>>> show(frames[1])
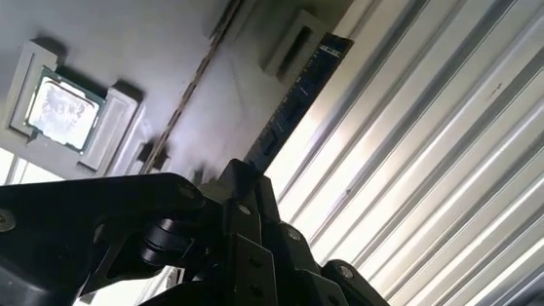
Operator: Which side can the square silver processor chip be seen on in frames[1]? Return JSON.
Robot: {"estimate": "left"}
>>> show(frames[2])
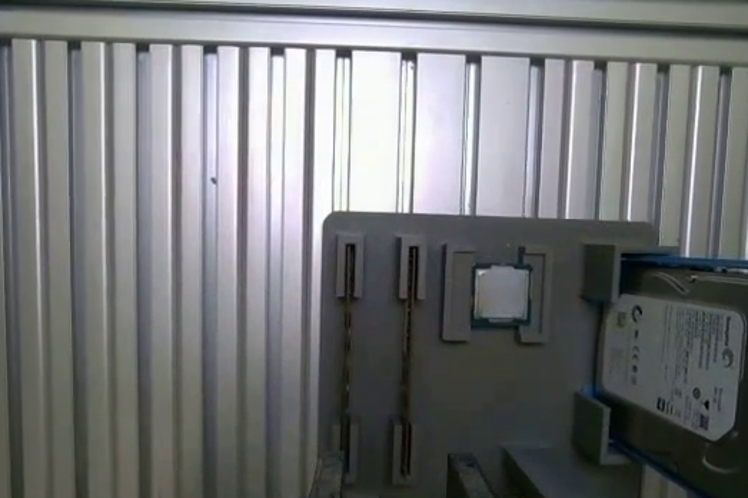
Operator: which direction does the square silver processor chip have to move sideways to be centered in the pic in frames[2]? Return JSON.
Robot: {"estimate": "left"}
